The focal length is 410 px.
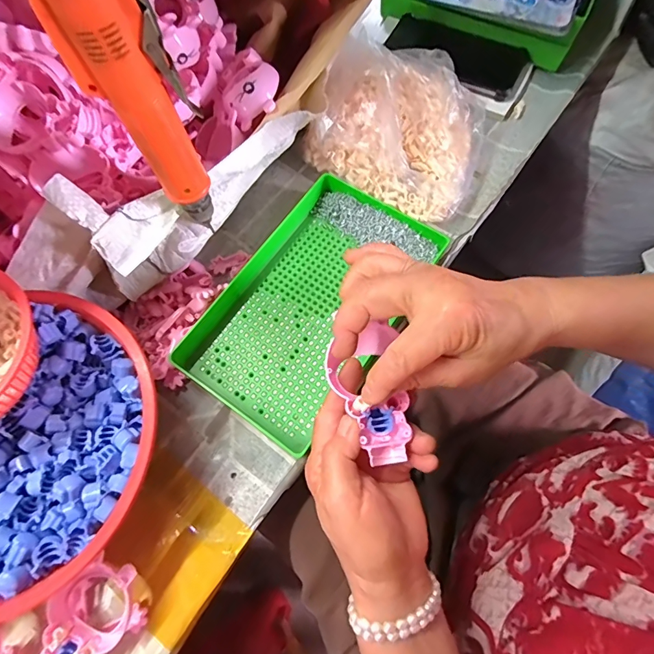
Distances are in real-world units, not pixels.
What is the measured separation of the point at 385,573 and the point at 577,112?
0.618 metres

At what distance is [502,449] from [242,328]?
0.301 metres

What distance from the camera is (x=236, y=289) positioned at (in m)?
0.401

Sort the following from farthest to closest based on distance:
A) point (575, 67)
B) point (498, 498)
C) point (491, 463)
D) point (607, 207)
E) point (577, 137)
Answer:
point (607, 207) → point (577, 137) → point (575, 67) → point (491, 463) → point (498, 498)

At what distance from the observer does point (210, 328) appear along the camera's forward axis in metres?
0.385

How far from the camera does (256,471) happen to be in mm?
357

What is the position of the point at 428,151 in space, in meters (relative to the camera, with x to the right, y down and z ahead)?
(0.112, -0.193, 0.447)

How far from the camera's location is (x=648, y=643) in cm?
19.2

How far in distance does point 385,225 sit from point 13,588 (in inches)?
15.83

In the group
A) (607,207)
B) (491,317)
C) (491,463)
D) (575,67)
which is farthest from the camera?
(607,207)

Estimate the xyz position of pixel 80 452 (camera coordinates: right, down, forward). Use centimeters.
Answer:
(-18.6, 9.4, 30.8)

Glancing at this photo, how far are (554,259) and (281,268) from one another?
645 millimetres

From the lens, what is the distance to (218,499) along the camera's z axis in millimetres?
351

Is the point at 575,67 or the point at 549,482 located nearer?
the point at 549,482

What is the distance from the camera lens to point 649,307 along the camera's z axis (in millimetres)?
281

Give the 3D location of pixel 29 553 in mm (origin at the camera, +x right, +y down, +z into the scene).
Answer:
(-199, 151, 275)

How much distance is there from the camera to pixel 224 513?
34.7 centimetres

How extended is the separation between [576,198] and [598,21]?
23.5 cm

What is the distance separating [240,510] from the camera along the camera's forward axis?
34.5 cm

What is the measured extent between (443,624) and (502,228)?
0.743 meters

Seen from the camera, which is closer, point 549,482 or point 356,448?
point 356,448

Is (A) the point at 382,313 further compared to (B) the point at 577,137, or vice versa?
(B) the point at 577,137

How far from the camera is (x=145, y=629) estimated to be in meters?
0.318
